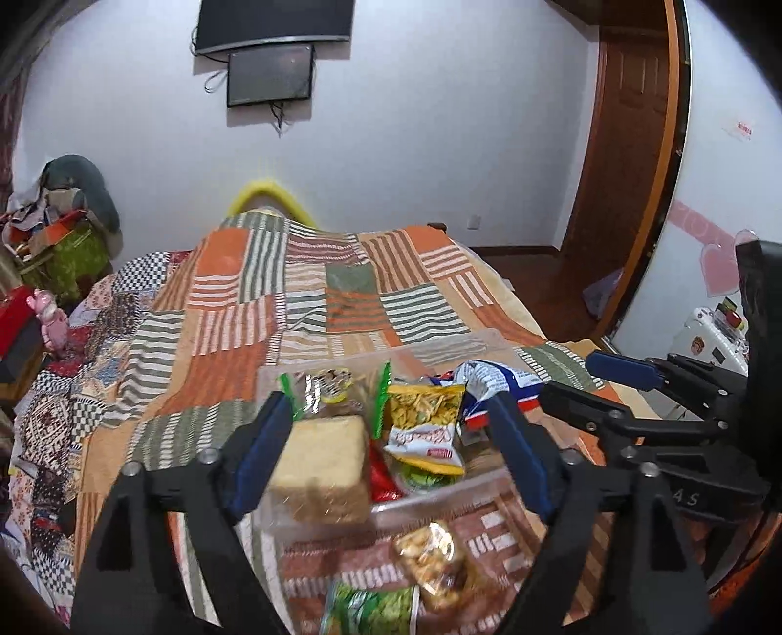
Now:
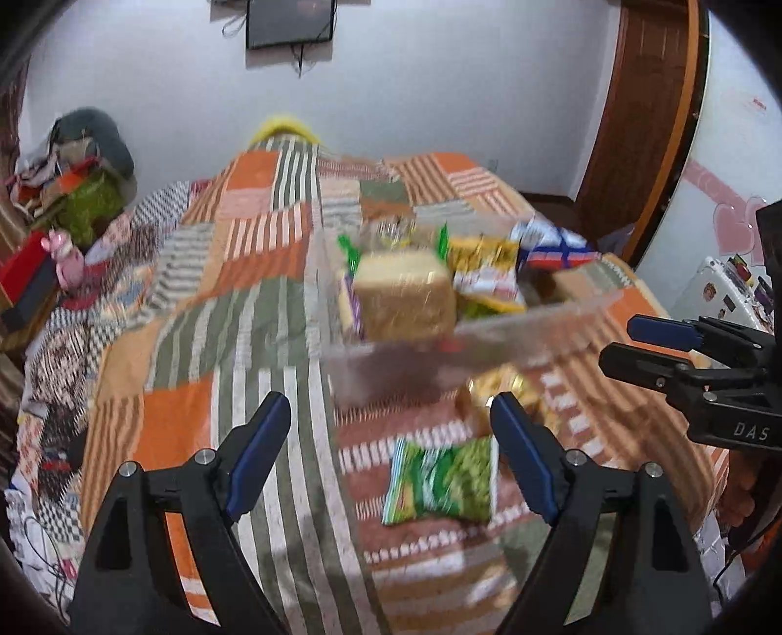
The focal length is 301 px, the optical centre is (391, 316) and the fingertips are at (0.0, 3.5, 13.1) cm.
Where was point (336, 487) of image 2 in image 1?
[284, 608]
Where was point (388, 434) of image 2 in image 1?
[327, 573]
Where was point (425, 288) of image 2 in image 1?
[329, 496]
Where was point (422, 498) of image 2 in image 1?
[349, 630]
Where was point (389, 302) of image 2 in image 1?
[301, 500]
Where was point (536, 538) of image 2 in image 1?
out of view
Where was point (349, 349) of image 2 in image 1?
[277, 522]
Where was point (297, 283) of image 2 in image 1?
[252, 407]
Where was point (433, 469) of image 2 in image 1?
[360, 608]
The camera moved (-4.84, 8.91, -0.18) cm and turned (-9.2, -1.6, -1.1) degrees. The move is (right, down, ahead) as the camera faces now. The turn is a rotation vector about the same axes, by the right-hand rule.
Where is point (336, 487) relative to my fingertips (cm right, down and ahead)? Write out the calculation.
Same point in image 1: (284, 608)
Lens distortion: too large to triangulate
Estimated depth ~ 18.3 cm
Right of the camera ~ -3.9 cm
Down from the camera ~ 12.0 cm
Offset = (right, down, depth) - fingertips = (-3.9, 12.0, 18.3) - (0.0, 3.5, 13.1) = (-3.9, 8.5, 5.2) cm
Between the fingers? no
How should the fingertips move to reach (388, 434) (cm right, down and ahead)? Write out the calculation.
Same point in image 1: (327, 573)
Lens distortion: too large to triangulate
Estimated depth ~ 20.6 cm
Right of the camera ~ -0.2 cm
Down from the camera ~ 8.6 cm
Offset = (right, down, depth) - fingertips = (-0.2, 8.6, 20.6) - (0.0, 3.5, 13.1) = (-0.2, 5.1, 7.5) cm
Between the fingers? no
